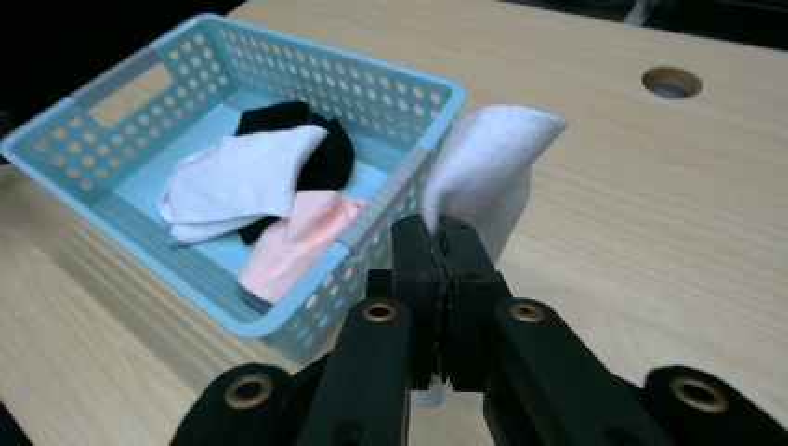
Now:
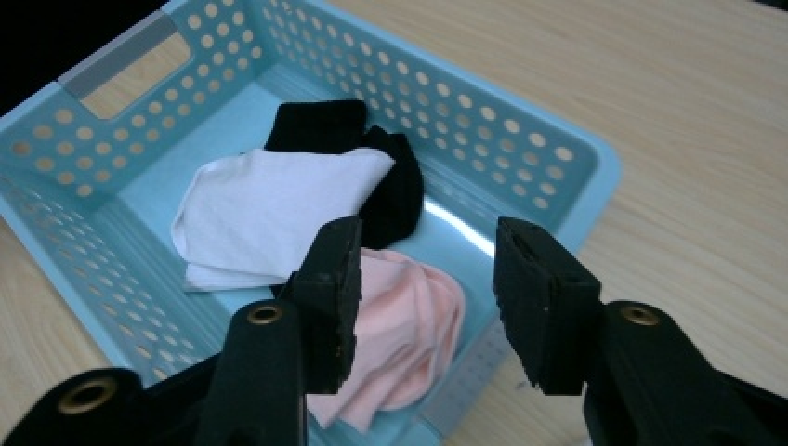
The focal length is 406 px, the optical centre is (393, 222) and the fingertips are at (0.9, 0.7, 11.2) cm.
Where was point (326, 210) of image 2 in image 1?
[277, 165]
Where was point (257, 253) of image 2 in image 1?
[226, 204]
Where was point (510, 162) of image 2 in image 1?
[408, 119]
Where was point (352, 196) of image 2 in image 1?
[296, 153]
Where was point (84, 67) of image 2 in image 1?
[90, 86]
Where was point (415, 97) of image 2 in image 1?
[338, 86]
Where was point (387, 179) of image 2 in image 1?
[324, 144]
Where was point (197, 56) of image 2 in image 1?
[177, 81]
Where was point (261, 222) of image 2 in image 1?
[228, 182]
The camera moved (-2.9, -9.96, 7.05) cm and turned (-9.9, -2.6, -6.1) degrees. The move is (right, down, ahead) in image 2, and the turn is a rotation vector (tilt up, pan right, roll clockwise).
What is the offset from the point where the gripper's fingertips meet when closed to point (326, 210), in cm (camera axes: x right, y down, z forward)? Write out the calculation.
Same point in image 1: (277, 165)
Lens distortion: small
With the camera's turn undone = (277, 165) rotated by (9.9, 2.6, 6.1) degrees = (303, 81)
Disparity in y = 81 - 210 = -129 px
Pixels from centre = 81 - 222 = -141 px
Depth = (focal length × move down - pixels from centre × move ahead) / disparity = (406 × (-9.96) - (-141) × 7.05) / (-129) = (-4043.76 - (-994.05)) / (-129) = -3049.71 / (-129) = 23.6 cm
Right of the camera = (x - centre x) × depth / focal length = (326 - 393) × 23.6 / 406 = -3.9 cm
Down from the camera = (y - centre y) × depth / focal length = (210 - 222) × 23.6 / 406 = -0.7 cm
Offset = (right, down, depth) - fingertips = (-3.9, -0.7, 23.6) - (0.9, 0.7, 11.2) = (-4.8, -1.4, 12.4) cm
Between the fingers? no
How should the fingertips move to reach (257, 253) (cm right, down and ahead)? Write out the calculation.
Same point in image 1: (226, 204)
Lens distortion: small
With the camera's turn undone = (226, 204) rotated by (9.9, 2.6, 6.1) degrees = (250, 116)
Disparity in y = 116 - 253 = -137 px
Pixels from centre = 116 - 222 = -106 px
Depth = (focal length × move down - pixels from centre × move ahead) / disparity = (406 × (-9.96) - (-106) × 7.05) / (-137) = (-4043.76 - (-747.3)) / (-137) = -3296.46 / (-137) = 24.1 cm
Right of the camera = (x - centre x) × depth / focal length = (257 - 393) × 24.1 / 406 = -8.1 cm
Down from the camera = (y - centre y) × depth / focal length = (253 - 222) × 24.1 / 406 = 1.8 cm
Offset = (right, down, depth) - fingertips = (-8.1, 1.8, 24.1) - (0.9, 0.7, 11.2) = (-9.0, 1.1, 12.9) cm
Between the fingers? no
